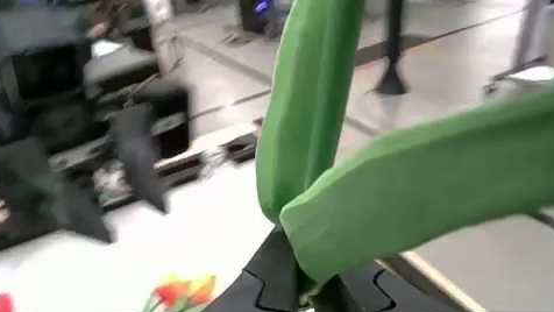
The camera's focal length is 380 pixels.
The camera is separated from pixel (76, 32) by twenty-four centimetres.
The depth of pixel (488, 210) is six centimetres.
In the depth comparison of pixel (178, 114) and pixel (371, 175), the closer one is pixel (371, 175).
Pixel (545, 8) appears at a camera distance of two hundred eighty-six centimetres.
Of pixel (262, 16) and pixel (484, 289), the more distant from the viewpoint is pixel (262, 16).
